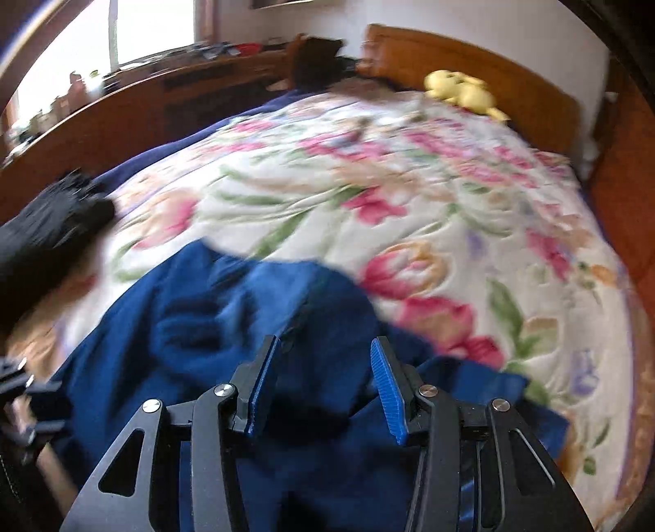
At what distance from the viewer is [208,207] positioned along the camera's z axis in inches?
17.84

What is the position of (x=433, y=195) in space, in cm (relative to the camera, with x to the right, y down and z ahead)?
(23.5, -18.2, 49.1)

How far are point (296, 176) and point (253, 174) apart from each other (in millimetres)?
103

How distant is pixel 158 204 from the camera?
0.465 m

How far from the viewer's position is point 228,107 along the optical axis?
112.3cm

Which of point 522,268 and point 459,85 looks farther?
point 459,85

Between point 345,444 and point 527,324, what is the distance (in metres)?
0.329

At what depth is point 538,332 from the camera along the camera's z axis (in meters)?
0.288

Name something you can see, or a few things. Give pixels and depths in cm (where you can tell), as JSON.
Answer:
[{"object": "bunched blue garment", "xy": [197, 327], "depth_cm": 24.3}, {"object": "cluttered desk", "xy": [123, 93]}]

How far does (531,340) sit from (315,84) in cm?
136.1

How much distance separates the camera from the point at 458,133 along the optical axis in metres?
0.821

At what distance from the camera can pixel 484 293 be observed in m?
0.336

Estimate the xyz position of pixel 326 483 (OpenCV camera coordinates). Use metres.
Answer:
(0.002, 0.164, 0.157)

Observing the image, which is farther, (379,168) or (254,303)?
(379,168)

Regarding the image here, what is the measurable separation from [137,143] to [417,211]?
3.839ft

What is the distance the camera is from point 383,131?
28.73 inches

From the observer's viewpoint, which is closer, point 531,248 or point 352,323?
point 352,323

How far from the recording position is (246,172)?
0.538 m
